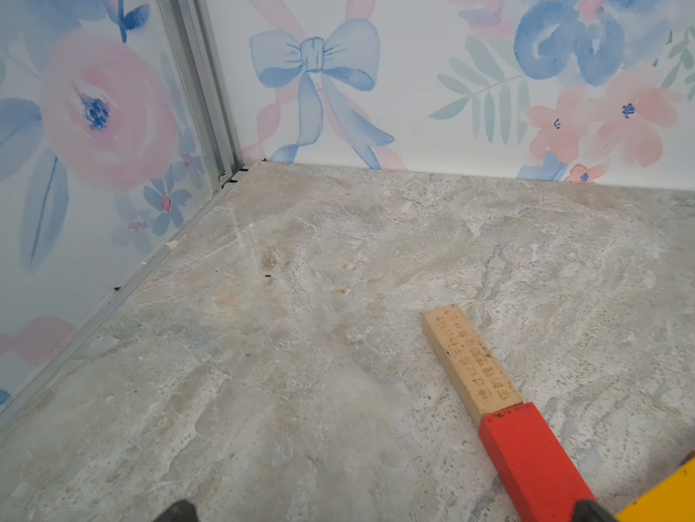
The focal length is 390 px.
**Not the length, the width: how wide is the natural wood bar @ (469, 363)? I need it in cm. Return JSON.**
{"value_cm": 2.7}

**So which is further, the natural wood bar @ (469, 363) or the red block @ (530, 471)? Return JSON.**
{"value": "natural wood bar"}

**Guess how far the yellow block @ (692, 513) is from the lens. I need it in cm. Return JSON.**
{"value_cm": 15.9}

